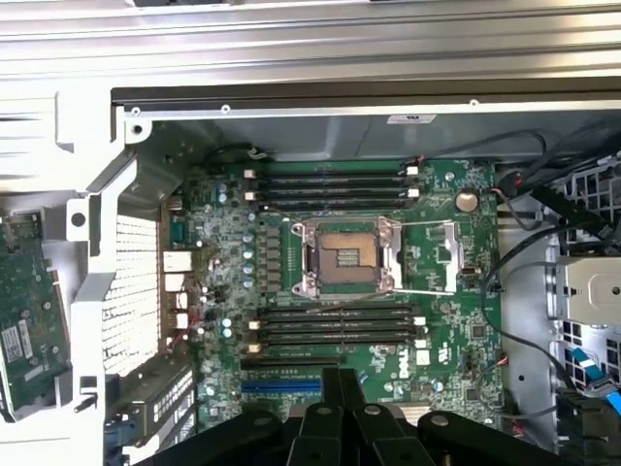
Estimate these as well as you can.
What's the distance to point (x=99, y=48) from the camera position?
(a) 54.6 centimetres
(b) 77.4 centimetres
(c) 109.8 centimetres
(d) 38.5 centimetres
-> (d)
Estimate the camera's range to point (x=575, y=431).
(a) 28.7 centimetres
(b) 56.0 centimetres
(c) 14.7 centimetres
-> (a)
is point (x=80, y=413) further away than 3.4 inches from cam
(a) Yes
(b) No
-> (a)
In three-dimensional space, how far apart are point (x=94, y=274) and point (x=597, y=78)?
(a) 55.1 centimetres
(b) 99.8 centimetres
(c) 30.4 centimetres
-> (c)
